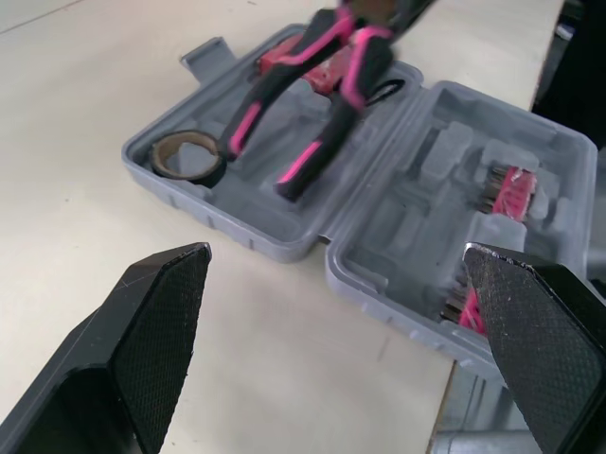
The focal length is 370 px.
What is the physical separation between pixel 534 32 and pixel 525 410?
446mm

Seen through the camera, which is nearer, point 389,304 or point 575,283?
point 575,283

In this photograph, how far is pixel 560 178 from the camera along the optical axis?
24.8 cm

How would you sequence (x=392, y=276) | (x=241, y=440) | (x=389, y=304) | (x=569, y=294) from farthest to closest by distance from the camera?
(x=392, y=276)
(x=389, y=304)
(x=241, y=440)
(x=569, y=294)

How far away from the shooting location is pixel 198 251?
0.094 m

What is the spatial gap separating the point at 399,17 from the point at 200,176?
0.133 m

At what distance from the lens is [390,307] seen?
165 mm

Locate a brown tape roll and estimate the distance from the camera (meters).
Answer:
[187, 159], 0.217 meters

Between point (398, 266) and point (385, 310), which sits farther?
point (398, 266)

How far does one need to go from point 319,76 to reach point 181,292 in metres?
0.225

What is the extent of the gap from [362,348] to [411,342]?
0.081ft

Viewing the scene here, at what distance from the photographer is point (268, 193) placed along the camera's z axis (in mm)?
214

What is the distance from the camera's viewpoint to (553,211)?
0.224 metres

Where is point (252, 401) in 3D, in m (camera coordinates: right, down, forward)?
(-0.021, 0.073, 0.152)

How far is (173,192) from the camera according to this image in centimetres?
19.2

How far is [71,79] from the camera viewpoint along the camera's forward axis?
26.1 cm

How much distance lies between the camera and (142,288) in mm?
69

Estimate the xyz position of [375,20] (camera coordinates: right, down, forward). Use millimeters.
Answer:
(37, -106, 190)
